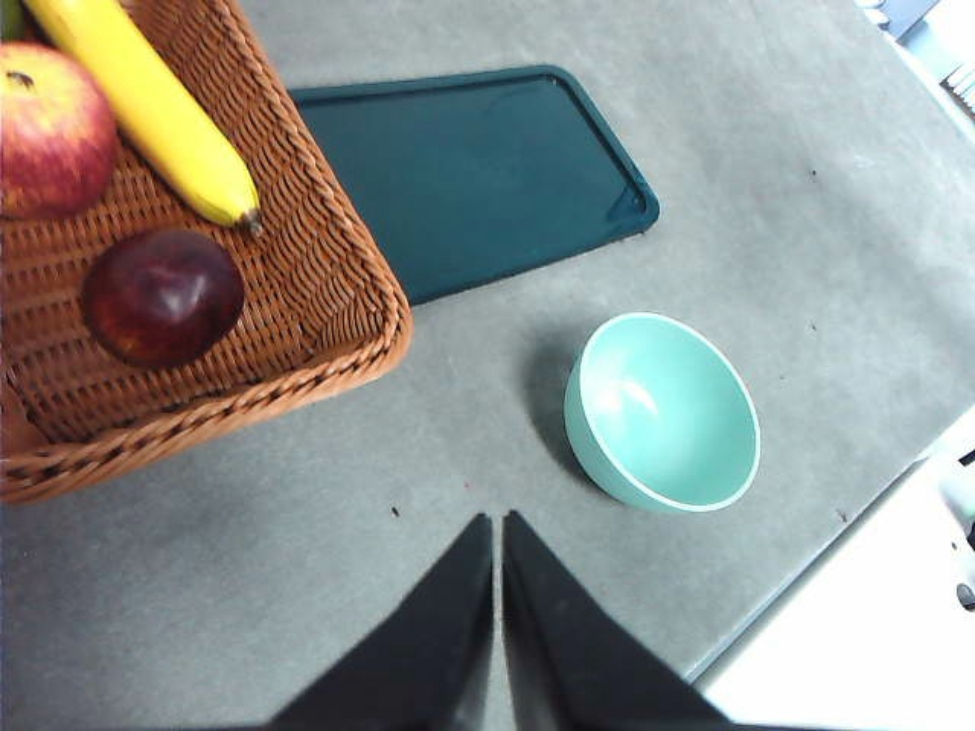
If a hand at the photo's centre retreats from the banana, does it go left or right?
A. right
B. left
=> A
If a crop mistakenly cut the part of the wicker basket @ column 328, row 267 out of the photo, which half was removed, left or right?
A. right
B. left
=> B
